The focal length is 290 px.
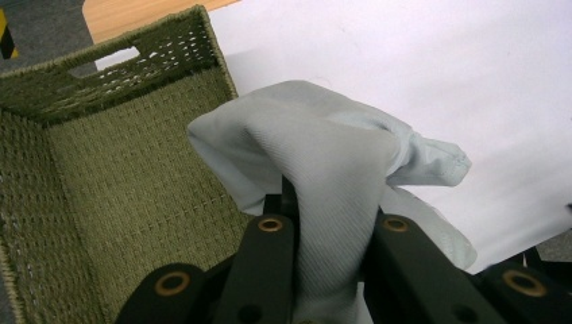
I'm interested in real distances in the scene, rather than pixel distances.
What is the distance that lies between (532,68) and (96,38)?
67.2cm

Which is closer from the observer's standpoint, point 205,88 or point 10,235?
point 10,235

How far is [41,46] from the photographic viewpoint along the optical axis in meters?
1.099

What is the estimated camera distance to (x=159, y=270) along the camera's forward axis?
0.203 ft

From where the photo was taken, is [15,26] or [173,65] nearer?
[173,65]

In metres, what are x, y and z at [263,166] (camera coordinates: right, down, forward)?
(-0.010, 0.002, 0.129)

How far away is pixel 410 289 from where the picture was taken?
0.055 m

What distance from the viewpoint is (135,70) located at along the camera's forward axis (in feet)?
1.183

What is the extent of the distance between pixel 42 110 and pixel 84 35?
38.59 inches

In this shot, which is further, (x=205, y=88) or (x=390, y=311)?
(x=205, y=88)

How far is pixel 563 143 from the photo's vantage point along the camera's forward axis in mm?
442

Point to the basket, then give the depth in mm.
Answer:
(115, 176), 390 mm

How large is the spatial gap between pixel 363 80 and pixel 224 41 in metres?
0.211

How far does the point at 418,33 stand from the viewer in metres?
0.447

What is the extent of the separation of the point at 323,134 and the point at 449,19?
0.488 metres

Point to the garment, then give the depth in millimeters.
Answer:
[323,176], 82 millimeters

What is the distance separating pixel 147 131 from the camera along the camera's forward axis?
0.398 m

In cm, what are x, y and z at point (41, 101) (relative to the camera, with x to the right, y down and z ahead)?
(-29.3, -7.2, 34.7)

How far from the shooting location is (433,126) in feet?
1.419
